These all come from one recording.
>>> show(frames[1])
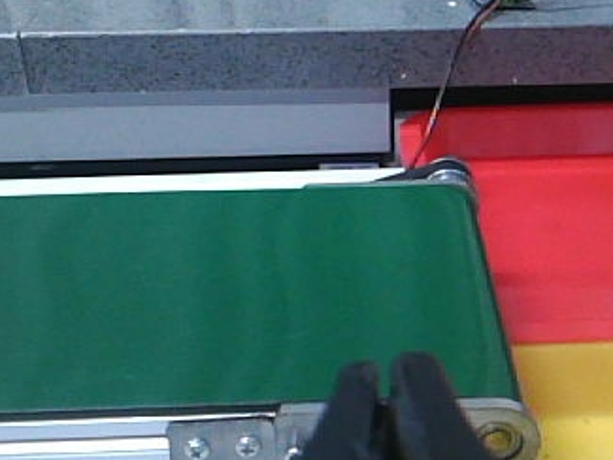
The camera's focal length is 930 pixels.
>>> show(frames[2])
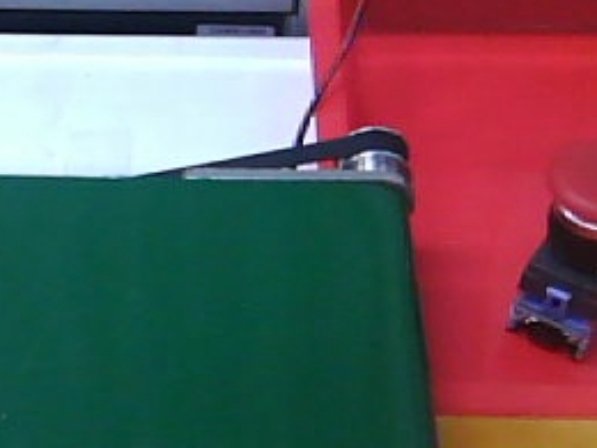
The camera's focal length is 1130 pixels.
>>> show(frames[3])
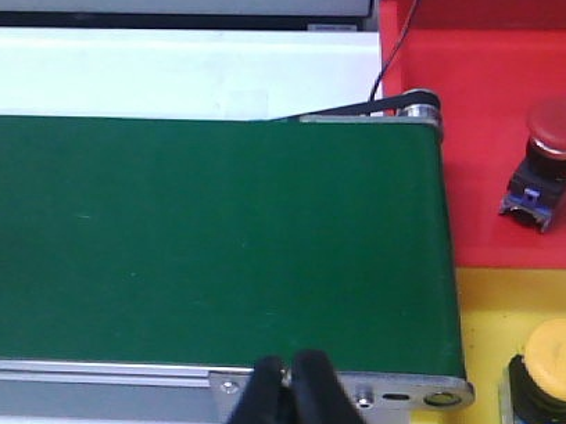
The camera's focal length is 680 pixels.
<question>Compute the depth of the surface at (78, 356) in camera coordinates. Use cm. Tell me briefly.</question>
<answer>Around 30.0 cm.</answer>
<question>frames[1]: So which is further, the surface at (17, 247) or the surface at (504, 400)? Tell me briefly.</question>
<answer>The surface at (17, 247), I'd say.</answer>
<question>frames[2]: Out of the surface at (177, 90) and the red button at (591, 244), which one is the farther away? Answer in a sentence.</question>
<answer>That would be the surface at (177, 90).</answer>
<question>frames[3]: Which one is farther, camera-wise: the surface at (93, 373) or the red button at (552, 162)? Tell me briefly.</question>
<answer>the red button at (552, 162)</answer>
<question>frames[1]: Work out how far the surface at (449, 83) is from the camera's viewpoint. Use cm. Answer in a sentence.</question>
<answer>It's about 55.9 cm away.</answer>
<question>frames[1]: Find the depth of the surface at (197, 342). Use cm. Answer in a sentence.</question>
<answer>The surface at (197, 342) sits about 32.6 cm away.</answer>
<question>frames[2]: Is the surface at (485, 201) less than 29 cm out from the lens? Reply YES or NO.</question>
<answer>NO</answer>
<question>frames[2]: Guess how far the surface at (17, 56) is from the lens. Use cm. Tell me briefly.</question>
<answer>53.7 cm.</answer>
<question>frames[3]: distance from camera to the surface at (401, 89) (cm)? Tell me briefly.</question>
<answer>Roughly 45.2 cm from the viewpoint.</answer>
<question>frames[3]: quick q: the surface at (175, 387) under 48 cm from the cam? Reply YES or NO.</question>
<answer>YES</answer>
